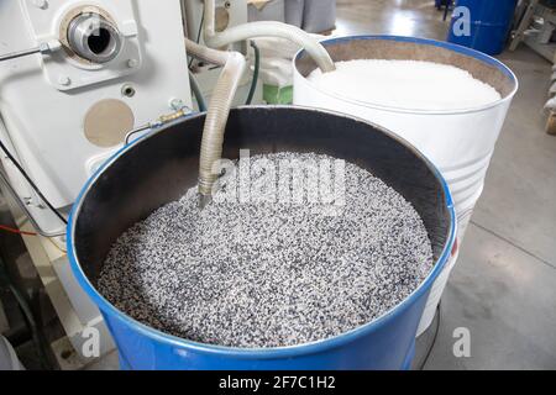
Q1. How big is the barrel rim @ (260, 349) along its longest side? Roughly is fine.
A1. It's 508 mm long.

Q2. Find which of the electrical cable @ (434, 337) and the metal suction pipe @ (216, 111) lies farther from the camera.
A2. The electrical cable is deeper.

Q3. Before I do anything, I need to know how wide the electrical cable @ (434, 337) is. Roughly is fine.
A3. The electrical cable @ (434, 337): about 7 mm.

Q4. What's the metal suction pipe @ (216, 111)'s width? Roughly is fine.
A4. About 42 mm, judging by the image.

